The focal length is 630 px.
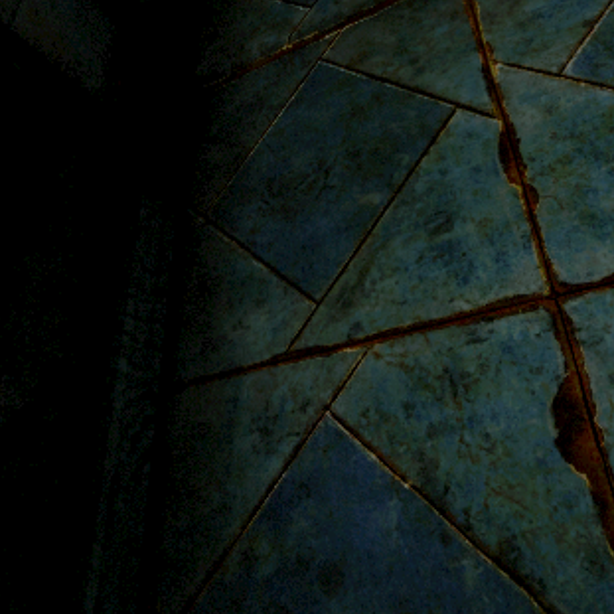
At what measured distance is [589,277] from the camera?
115 centimetres

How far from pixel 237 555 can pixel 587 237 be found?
2.93 ft

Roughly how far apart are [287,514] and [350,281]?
1.57 ft

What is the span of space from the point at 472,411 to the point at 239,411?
0.51 metres

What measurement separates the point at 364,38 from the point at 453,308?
33.6 inches

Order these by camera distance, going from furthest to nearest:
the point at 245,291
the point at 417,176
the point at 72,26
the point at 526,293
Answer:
the point at 72,26, the point at 245,291, the point at 417,176, the point at 526,293

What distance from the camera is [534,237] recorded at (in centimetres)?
123

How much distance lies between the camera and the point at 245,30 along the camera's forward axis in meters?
1.92

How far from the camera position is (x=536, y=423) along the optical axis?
3.68 feet

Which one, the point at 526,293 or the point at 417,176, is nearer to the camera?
the point at 526,293

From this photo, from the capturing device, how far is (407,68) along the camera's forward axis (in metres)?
1.55

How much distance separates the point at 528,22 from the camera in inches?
55.4

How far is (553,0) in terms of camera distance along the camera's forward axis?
1.39 meters

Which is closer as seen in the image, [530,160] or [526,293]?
[526,293]

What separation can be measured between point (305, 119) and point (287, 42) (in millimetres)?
321

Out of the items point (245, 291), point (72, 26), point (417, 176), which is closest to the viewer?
point (417, 176)

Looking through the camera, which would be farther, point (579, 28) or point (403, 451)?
point (579, 28)

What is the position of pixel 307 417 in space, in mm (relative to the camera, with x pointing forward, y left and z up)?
(1347, 2, -212)

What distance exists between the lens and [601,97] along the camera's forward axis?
1254mm

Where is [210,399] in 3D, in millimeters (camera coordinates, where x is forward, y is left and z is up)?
(1490, 222, -199)

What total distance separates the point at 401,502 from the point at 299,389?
1.01 feet

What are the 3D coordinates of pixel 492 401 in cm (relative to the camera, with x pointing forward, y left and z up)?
(117, -32, -15)

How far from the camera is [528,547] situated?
107cm
